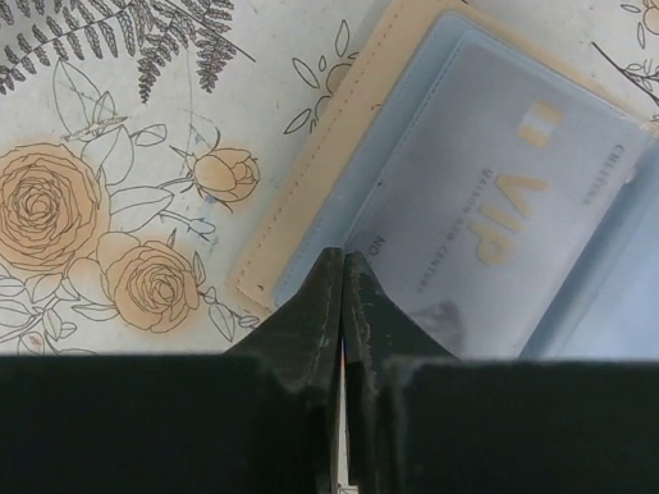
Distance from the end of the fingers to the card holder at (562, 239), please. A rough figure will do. 0.06 meters
